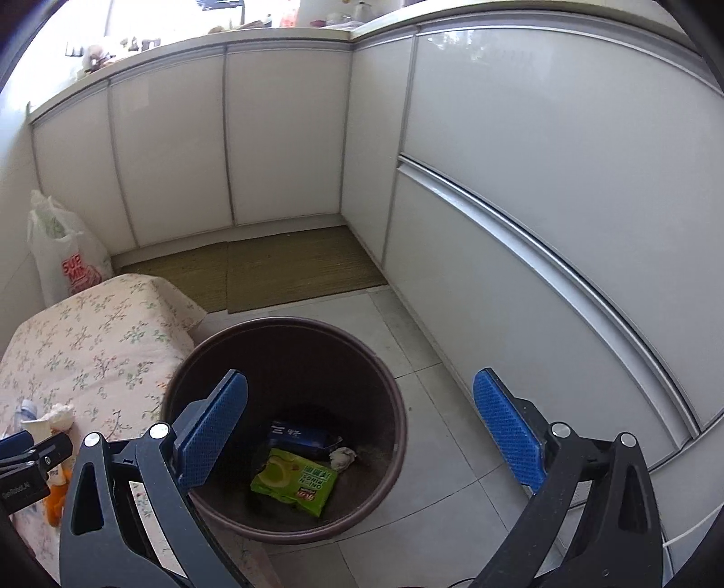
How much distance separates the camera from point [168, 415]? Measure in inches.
I'd say 8.6in.
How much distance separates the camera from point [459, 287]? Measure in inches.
I'd say 18.9in.
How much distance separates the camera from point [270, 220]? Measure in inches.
I'd say 37.9in.
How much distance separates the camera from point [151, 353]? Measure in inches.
I'd say 11.9in.
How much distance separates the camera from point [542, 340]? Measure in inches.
I'd say 12.7in.
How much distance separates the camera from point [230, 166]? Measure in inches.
I'd say 30.4in.
